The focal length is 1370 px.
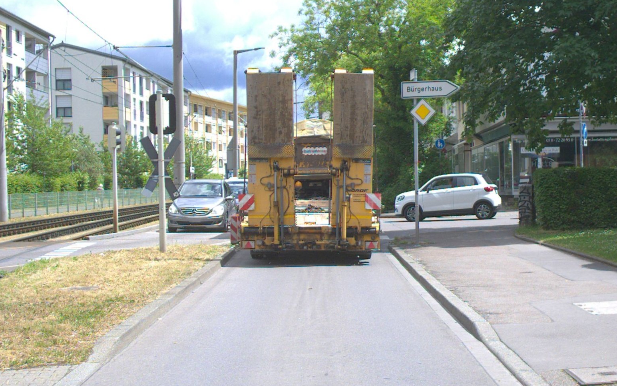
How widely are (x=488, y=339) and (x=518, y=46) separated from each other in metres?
19.1

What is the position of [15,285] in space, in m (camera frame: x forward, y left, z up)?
(19.12, 4.08, -1.28)

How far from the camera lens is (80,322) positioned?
44.7 ft

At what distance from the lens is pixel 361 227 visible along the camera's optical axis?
24.4 m

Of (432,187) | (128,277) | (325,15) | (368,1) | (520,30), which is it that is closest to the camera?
(128,277)

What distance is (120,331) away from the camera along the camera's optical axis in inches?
512

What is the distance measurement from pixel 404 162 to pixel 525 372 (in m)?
48.3

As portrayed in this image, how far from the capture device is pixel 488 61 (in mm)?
33750

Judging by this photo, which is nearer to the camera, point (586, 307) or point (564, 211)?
point (586, 307)

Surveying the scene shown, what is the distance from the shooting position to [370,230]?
79.7 ft

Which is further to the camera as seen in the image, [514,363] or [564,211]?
[564,211]

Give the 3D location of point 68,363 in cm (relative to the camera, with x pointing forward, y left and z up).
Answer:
(1114, 194, -138)

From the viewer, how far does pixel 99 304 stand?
52.2ft

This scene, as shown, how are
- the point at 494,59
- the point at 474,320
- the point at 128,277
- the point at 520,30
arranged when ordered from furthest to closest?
the point at 520,30 > the point at 494,59 > the point at 128,277 > the point at 474,320

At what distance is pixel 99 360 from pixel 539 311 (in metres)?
5.16

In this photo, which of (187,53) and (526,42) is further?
(187,53)

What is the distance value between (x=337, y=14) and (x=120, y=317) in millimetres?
47601

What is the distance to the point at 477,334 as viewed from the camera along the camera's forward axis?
13.4 metres

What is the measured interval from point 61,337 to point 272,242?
1224cm

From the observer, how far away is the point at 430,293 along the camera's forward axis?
59.9 feet

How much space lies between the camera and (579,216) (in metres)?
31.4

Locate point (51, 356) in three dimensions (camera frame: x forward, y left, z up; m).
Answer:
(11.26, 2.11, -1.33)

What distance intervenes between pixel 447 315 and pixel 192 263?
7926mm
